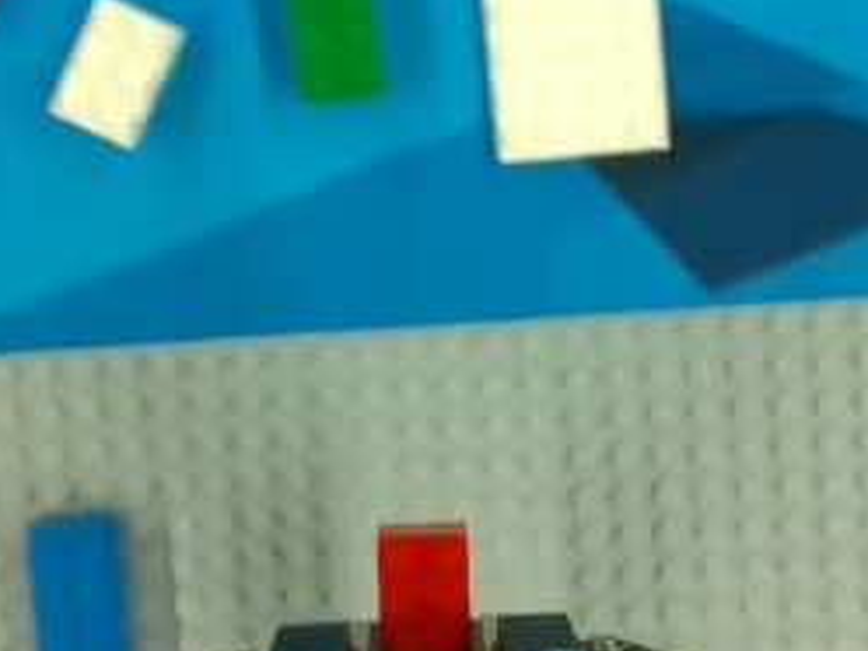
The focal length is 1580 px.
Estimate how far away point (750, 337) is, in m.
0.308
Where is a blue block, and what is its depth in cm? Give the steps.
Pixel: (82, 603)
Edge pixels: (38, 627), (128, 619)
Apparent span = sqrt((128 - 38)^2 + (627 - 619)^2) = 90 px
Real span: about 1.7 cm
Distance from the camera = focal length * real span / apparent span = 1580 * 1.7 / 90 = 29.8 cm
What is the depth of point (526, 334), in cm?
30.9
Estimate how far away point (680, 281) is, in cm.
30.7
